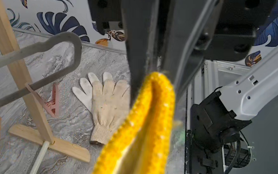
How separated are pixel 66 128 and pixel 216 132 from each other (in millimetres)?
351

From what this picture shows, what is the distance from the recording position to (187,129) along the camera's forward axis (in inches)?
24.03

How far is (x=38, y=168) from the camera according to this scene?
1.497ft

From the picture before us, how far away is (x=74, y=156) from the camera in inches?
19.26

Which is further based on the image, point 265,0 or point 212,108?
point 212,108

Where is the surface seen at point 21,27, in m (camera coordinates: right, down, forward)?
(-0.493, -0.237, 0.822)

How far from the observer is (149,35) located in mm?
97

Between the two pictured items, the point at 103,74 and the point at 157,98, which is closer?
the point at 157,98

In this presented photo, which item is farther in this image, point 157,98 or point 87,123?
point 87,123

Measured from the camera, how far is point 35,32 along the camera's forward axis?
0.761 metres

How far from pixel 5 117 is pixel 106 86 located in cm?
29.8

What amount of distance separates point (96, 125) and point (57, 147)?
4.42 inches

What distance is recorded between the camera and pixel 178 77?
9.0 cm

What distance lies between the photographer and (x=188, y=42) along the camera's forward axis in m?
0.093

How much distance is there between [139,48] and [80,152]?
1.500 feet

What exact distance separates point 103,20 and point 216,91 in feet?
1.419

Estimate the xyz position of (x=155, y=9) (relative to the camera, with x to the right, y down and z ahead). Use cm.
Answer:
(0.6, -3.2, 10.0)

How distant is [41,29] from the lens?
32.22 inches

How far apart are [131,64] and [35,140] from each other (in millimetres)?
484

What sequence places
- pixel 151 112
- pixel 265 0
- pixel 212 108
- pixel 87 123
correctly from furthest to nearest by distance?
pixel 87 123
pixel 212 108
pixel 265 0
pixel 151 112

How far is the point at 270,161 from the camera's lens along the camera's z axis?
0.592m

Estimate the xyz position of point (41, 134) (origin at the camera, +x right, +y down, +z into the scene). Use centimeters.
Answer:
(-23.0, 10.5, 46.2)

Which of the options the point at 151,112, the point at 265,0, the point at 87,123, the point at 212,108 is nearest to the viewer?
the point at 151,112
